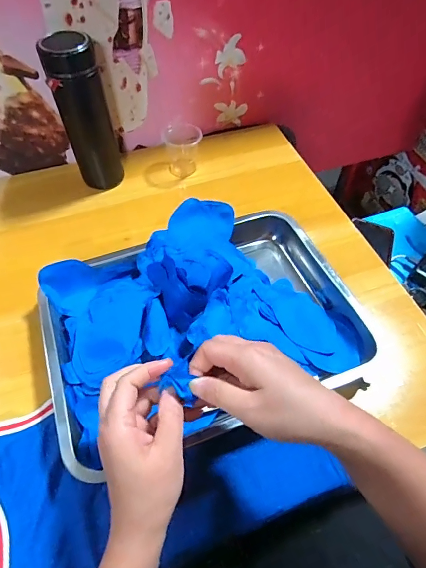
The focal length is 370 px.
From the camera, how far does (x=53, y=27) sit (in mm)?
550

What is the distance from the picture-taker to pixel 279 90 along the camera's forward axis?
1.355m

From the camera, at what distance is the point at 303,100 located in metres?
1.346

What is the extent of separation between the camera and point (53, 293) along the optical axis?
0.468 m

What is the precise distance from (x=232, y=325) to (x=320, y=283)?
0.147 metres

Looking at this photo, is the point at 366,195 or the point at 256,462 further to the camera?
the point at 366,195

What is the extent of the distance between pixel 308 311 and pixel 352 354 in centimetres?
7.6

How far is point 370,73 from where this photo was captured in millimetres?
1179

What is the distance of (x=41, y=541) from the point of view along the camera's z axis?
340 mm

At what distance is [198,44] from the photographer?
0.647 m

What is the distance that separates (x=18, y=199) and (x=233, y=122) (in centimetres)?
44.2

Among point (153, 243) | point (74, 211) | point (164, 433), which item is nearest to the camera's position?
point (164, 433)

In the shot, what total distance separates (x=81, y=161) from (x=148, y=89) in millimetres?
181

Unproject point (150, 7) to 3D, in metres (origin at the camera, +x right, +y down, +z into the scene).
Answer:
(-0.098, -0.430, 0.581)

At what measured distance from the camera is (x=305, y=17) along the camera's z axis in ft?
4.052

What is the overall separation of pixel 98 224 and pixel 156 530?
481 mm

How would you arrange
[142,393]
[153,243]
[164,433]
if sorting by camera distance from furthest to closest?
1. [153,243]
2. [142,393]
3. [164,433]

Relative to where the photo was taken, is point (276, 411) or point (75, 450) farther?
point (75, 450)

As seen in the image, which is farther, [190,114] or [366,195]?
[366,195]

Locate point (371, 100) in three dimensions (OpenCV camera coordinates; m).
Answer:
(0.506, -0.588, 1.197)

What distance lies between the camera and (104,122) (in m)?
0.590

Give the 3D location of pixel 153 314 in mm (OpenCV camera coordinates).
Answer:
(-67, 34, 421)

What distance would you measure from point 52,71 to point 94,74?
0.179 ft
